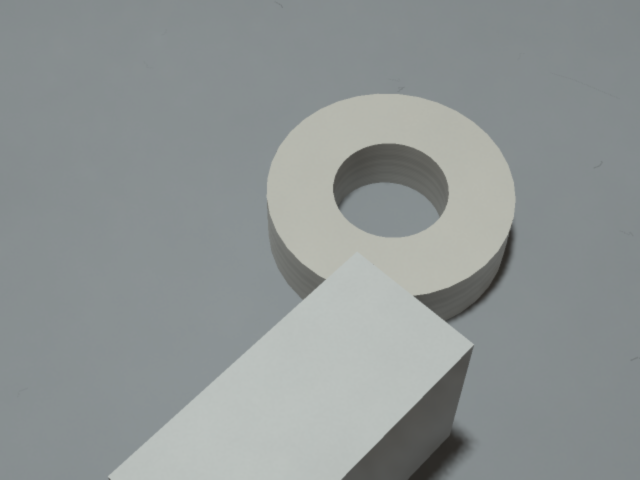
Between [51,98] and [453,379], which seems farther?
[51,98]

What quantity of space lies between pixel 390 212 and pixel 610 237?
2.52 inches

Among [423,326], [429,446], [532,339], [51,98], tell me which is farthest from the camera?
[51,98]

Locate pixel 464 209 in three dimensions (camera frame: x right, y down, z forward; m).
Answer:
(0.039, -0.008, 0.311)

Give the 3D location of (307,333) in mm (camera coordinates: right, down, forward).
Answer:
(-3, 21, 254)

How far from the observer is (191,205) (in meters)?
0.334

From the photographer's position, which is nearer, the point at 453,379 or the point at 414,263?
the point at 453,379

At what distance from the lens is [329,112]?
0.329 m

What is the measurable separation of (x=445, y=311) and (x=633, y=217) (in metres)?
0.068

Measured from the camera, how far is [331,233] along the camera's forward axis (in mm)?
306

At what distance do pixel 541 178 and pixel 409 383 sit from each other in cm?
11.5

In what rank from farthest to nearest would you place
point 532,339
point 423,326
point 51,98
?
point 51,98, point 532,339, point 423,326

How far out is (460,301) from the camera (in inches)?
12.17

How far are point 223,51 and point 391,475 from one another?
15.8 cm

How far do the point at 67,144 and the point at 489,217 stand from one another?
13.0 centimetres

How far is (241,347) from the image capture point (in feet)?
1.013

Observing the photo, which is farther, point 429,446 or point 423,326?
point 429,446

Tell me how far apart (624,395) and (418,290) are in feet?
0.204

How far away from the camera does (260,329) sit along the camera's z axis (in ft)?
1.023

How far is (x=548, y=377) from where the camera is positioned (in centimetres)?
30.5

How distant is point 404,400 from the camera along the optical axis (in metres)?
0.246

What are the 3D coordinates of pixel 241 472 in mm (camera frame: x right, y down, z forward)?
(-16, 48, 236)

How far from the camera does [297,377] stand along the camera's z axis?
24.8 centimetres
